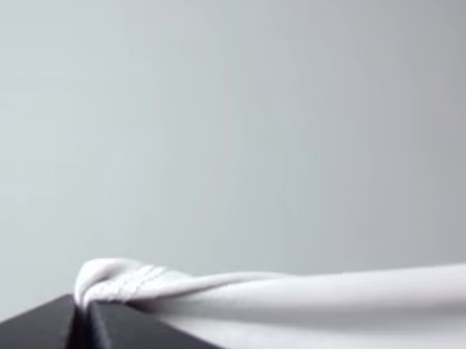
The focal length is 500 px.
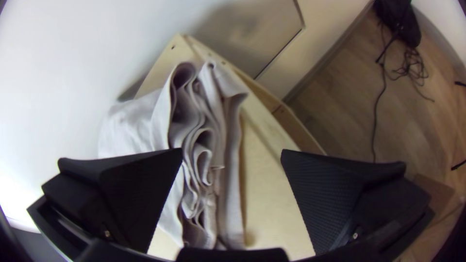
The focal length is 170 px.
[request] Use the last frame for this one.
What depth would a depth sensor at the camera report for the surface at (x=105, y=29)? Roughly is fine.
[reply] It's about 19 cm away.
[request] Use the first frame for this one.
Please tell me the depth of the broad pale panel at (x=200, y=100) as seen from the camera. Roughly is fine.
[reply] 72 cm or so.
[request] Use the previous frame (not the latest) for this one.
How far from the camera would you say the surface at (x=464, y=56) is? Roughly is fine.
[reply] 81 cm, roughly.
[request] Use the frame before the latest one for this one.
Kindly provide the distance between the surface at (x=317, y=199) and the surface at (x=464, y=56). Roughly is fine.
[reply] I get 40 cm.
